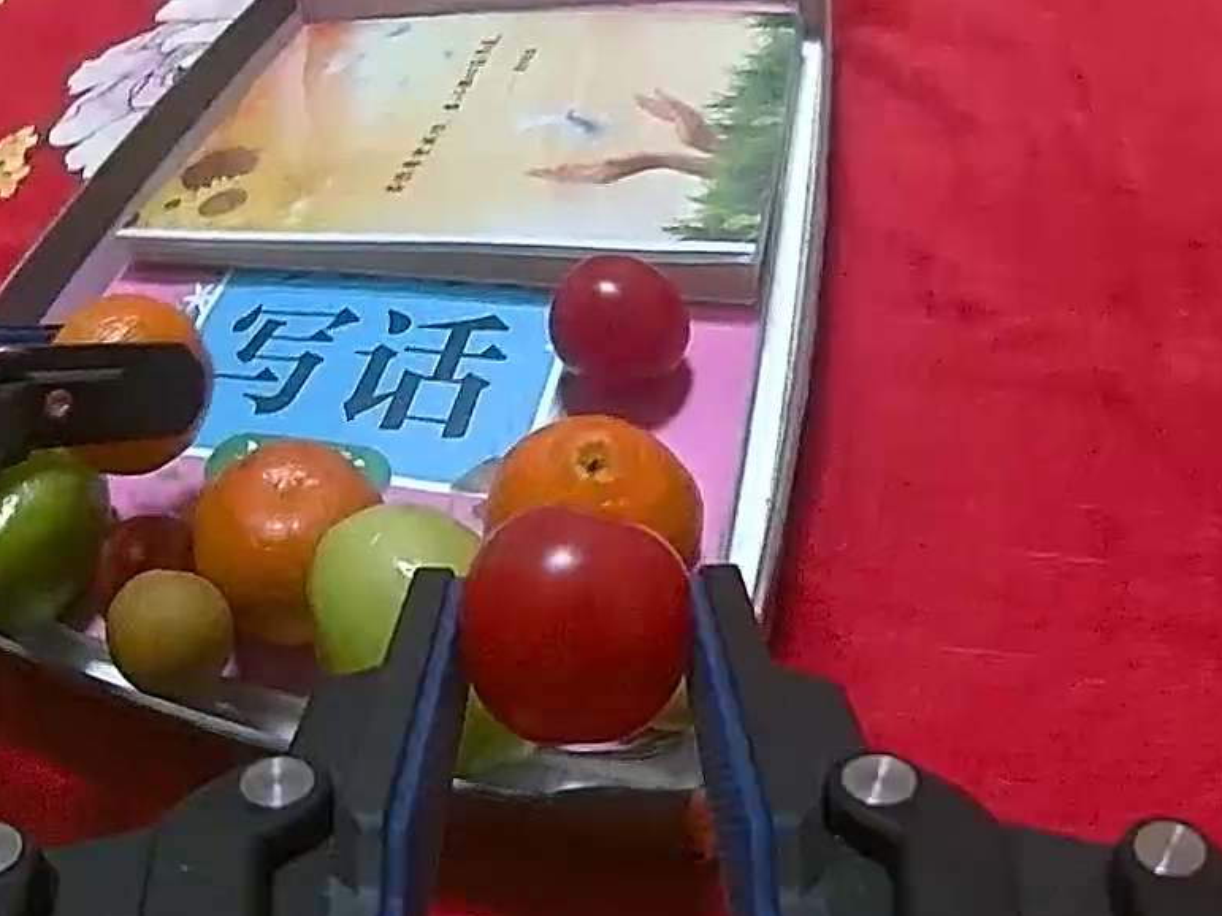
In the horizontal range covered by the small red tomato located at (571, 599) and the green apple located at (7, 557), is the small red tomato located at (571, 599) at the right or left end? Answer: right
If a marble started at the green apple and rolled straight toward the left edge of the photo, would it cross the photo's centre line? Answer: no
